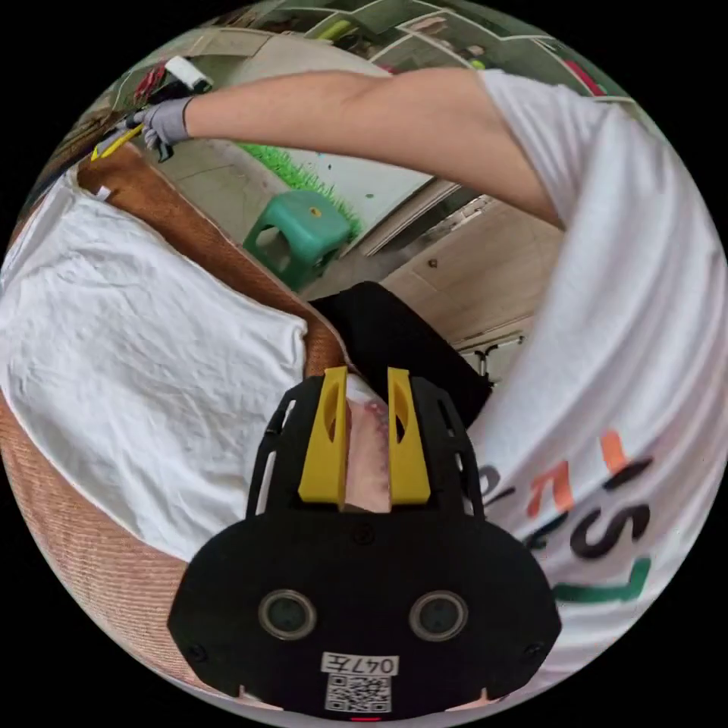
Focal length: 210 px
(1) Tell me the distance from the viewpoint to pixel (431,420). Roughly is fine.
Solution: I'd say 0.09 metres.
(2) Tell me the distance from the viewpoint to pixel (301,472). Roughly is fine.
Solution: I'd say 0.07 metres.
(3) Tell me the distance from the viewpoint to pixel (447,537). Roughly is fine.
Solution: I'd say 0.04 metres.
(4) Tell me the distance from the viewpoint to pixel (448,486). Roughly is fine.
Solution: I'd say 0.06 metres.
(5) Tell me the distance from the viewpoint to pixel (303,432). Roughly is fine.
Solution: I'd say 0.08 metres.
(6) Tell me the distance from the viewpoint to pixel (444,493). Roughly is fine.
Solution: I'd say 0.06 metres.
